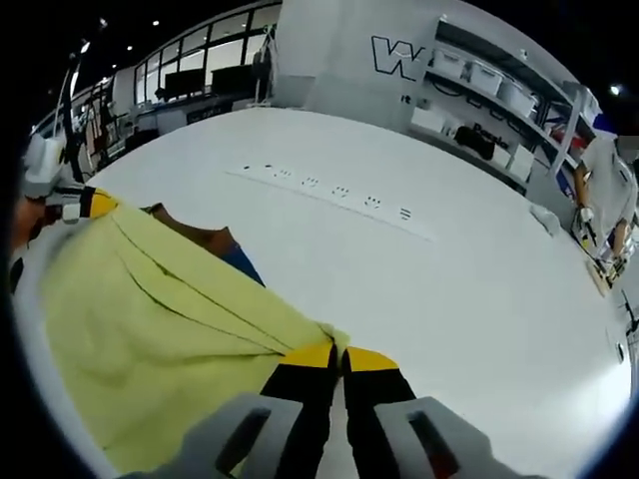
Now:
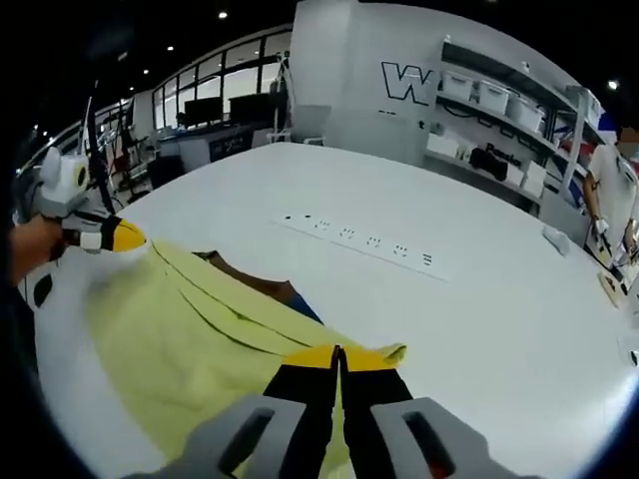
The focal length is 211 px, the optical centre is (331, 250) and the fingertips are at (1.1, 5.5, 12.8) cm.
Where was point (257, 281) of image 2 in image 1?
[196, 231]
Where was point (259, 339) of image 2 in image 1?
[179, 299]
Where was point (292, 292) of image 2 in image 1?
[229, 241]
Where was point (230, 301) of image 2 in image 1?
[159, 255]
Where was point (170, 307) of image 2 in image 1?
[105, 268]
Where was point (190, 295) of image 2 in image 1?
[125, 253]
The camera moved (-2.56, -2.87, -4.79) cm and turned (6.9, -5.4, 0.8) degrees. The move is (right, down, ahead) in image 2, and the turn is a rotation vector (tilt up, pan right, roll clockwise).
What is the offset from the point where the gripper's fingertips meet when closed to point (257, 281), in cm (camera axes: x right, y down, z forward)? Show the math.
Match in image 1: (196, 231)
Lens distortion: too large to triangulate
Depth by eye ≈ 21.9 cm
Right of the camera ≈ -8.0 cm
Down from the camera ≈ 3.4 cm
Offset = (right, down, depth) − fingertips = (-8.0, 3.4, 21.9) − (1.1, 5.5, 12.8) = (-9.1, -2.1, 9.1) cm
Is that point where the fingertips would close? no
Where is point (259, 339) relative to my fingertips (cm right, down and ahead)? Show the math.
Match in image 1: (179, 299)
Lens distortion: too large to triangulate
Depth by eye ≈ 15.9 cm
Right of the camera ≈ -6.1 cm
Down from the camera ≈ 7.5 cm
Offset = (right, down, depth) − fingertips = (-6.1, 7.5, 15.9) − (1.1, 5.5, 12.8) = (-7.2, 2.0, 3.1) cm
Is that point where the fingertips would close? no
